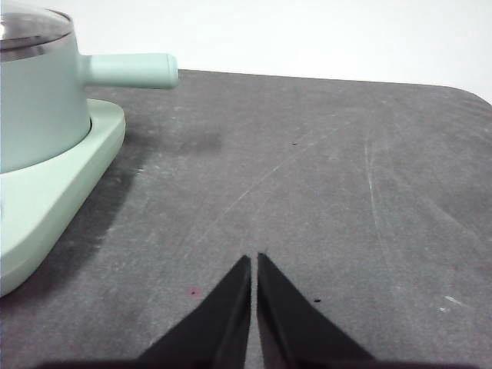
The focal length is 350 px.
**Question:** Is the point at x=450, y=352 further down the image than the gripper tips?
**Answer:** Yes.

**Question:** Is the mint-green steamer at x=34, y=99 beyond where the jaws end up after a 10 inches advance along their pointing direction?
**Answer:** No.

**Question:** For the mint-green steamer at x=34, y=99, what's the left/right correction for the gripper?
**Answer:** 6.2 inches to the left or so.

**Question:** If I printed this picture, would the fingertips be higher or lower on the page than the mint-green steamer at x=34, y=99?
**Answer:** The fingertips are lower in the picture.

